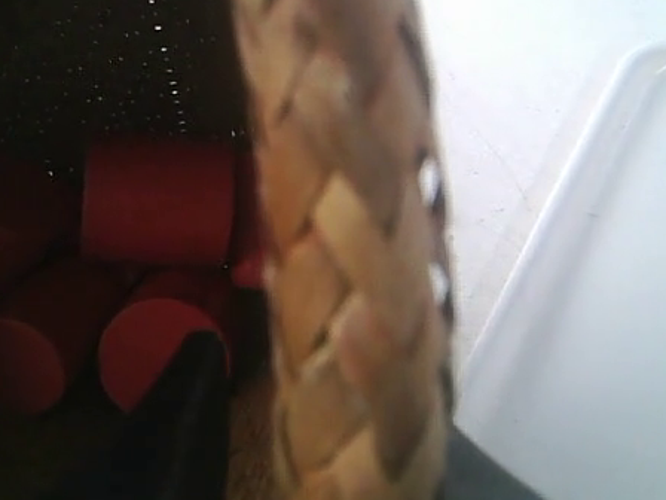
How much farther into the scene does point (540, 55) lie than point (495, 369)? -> about 0.059 m
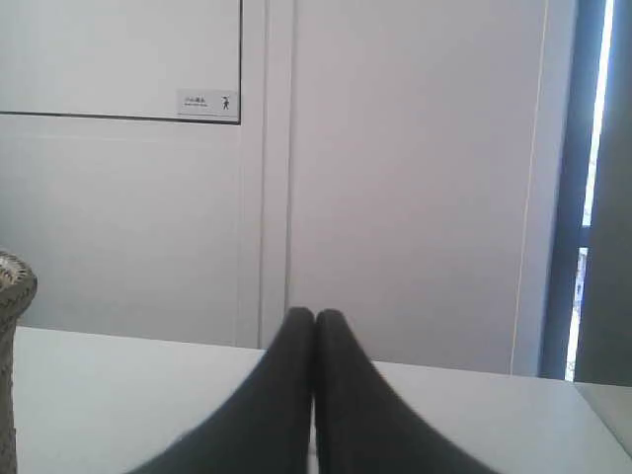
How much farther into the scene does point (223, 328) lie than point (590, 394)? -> about 0.443 m
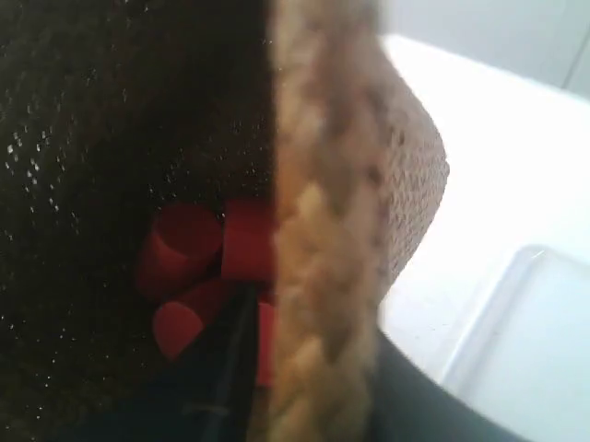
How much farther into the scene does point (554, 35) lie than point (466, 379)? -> about 0.200 m
